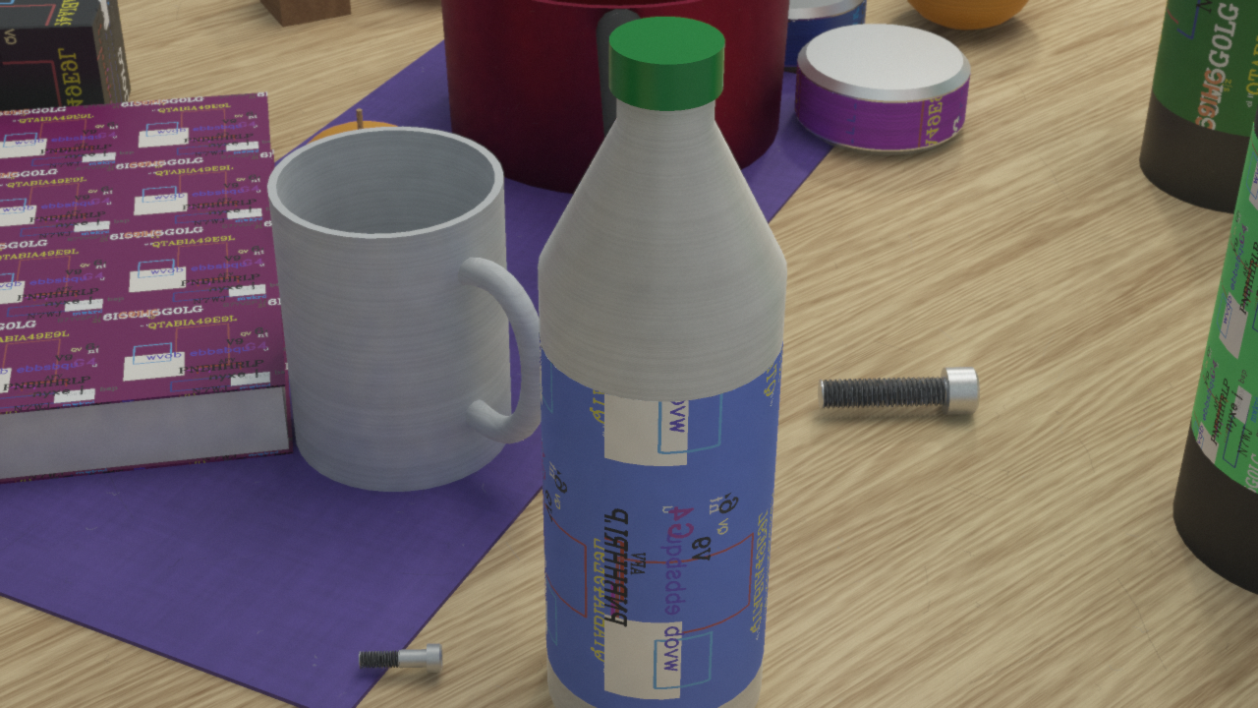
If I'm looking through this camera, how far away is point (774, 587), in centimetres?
64.6
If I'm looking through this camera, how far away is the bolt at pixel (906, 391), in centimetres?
72.4
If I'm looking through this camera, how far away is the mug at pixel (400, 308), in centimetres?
64.3
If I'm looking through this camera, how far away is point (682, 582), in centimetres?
54.2
